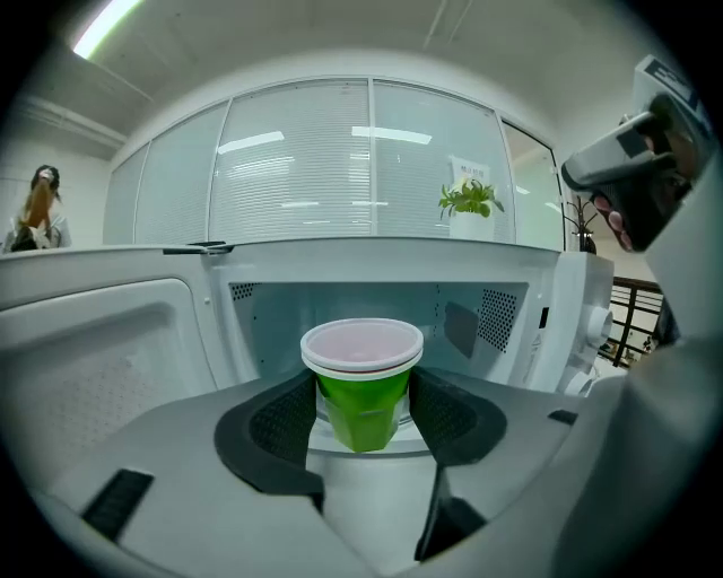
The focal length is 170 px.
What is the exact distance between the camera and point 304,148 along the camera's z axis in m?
0.90

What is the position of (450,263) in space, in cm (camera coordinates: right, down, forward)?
(6.8, -1.7, 12.2)

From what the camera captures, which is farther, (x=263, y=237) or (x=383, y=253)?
(x=263, y=237)

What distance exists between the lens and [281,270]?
0.13 m

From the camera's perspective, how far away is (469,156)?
0.95 m

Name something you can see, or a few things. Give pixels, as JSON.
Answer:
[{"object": "cup", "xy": [362, 390]}, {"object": "pale translucent lid", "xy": [362, 342]}]

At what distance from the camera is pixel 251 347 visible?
0.550ft

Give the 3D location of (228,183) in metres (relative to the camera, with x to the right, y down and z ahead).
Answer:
(-0.916, -0.711, 0.898)

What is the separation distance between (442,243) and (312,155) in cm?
119.0

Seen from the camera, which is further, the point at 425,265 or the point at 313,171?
the point at 313,171

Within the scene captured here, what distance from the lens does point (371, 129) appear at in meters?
0.90

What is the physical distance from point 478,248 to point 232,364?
0.829 ft

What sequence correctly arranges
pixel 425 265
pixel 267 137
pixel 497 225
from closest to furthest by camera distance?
pixel 425 265
pixel 267 137
pixel 497 225

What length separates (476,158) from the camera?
3.136 ft

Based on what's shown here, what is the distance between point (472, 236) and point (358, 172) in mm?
944

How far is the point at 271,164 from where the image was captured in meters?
0.90

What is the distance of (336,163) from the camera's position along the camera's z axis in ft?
3.05

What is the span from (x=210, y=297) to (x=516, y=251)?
273 millimetres
